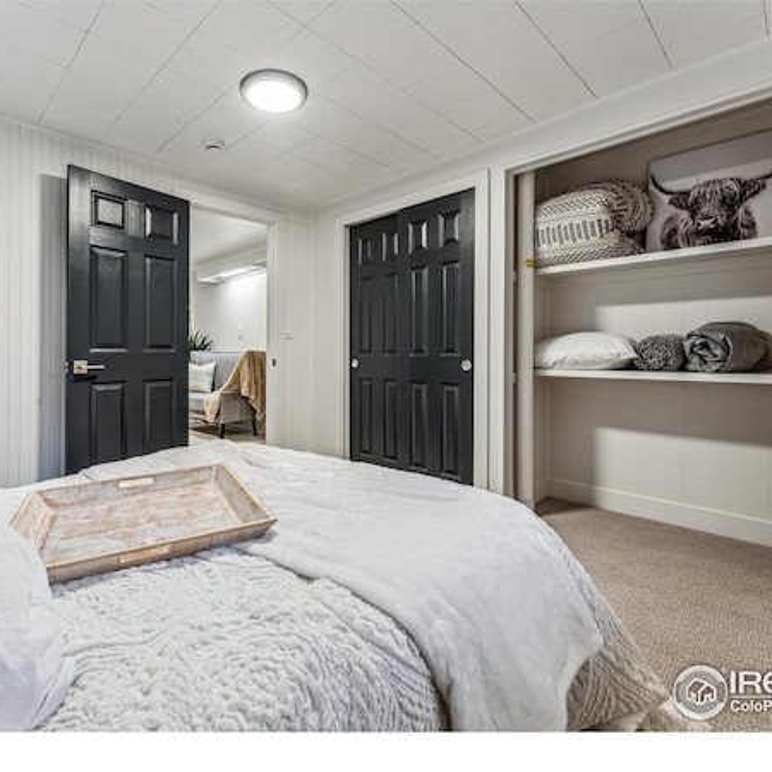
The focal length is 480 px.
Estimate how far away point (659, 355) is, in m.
2.494
